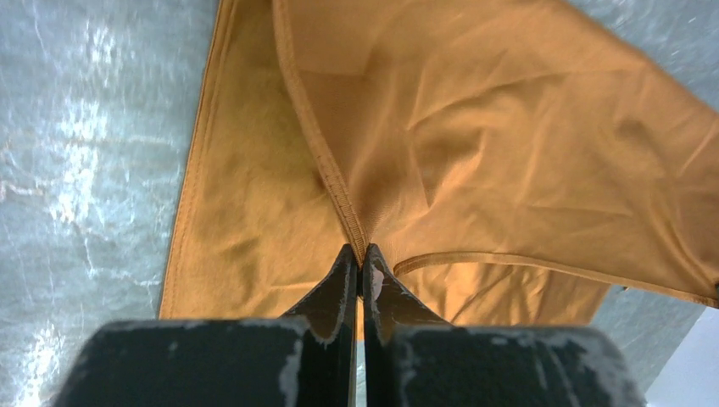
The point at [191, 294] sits 0.214 m from the camera.
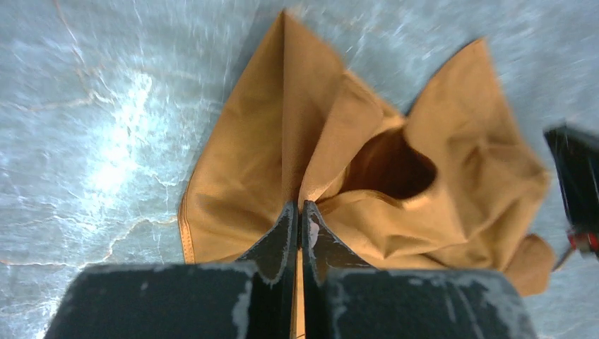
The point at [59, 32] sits 0.187 m from the camera.
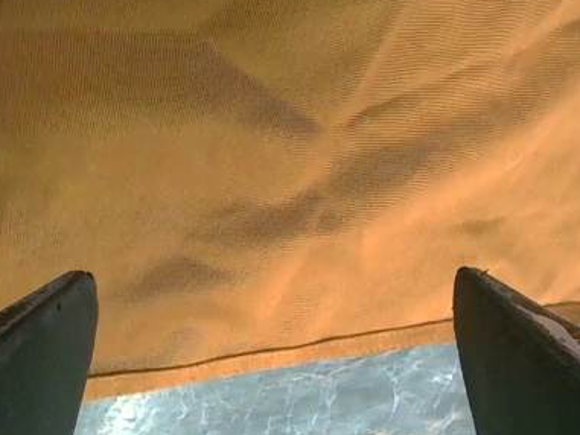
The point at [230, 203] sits 0.187 m from the camera.
